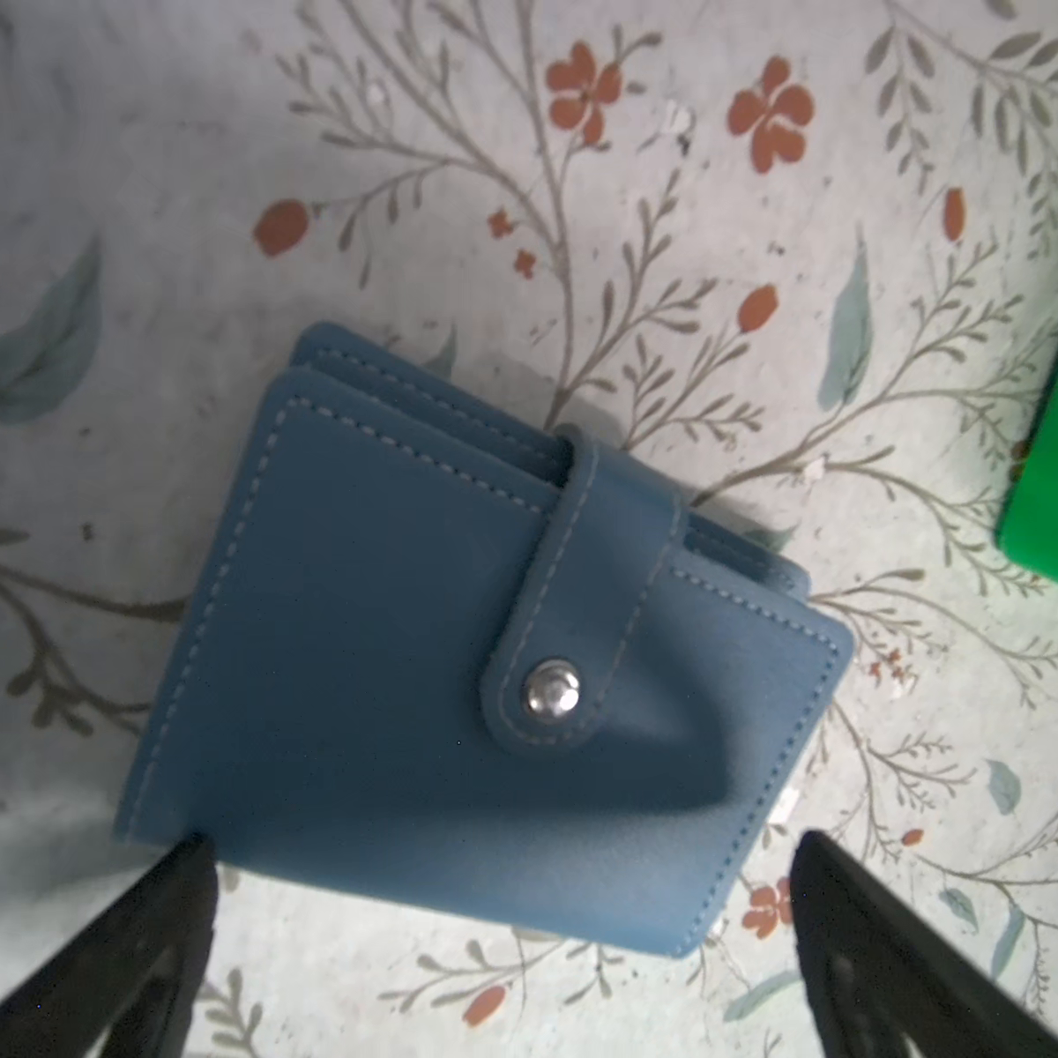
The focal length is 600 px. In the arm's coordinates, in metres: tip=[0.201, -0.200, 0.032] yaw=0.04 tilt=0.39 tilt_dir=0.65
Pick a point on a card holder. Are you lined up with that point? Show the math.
Card holder: pixel (387, 641)
Going straight down, the gripper lands at: (487, 853)
Gap right in the picture: about -0.015 m
Gap up in the picture: about 0.037 m
Picture right, in the arm's axes = (cos(yaw), sin(yaw)) = (cos(0.04), sin(0.04)) = (0.999, 0.040)
Picture up, in the arm's axes = (-sin(yaw), cos(yaw)) = (-0.040, 0.999)
Move = gap right * picture right + gap up * picture up = -0.015 * (0.999, 0.040) + 0.037 * (-0.040, 0.999) = (-0.016, 0.036) m
New position = tip + move = (0.201, -0.200) + (-0.016, 0.036) = (0.185, -0.164) m
Distance to move = sqrt((-0.016)^2 + 0.036^2) = 0.039 m
Lined up (within 0.02 m)? 0.039 >= 0.02, so no
